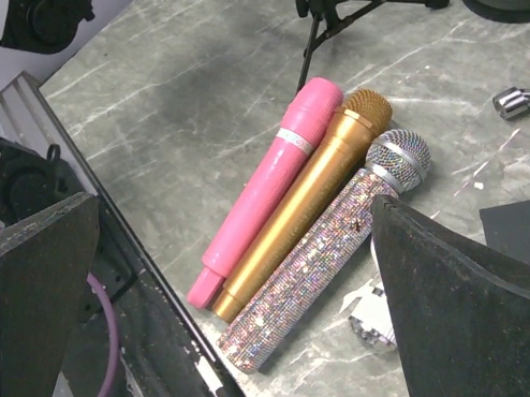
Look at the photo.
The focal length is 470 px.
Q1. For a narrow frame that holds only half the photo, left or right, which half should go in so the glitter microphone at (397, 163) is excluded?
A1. left

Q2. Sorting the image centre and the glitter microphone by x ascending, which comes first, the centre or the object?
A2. the centre

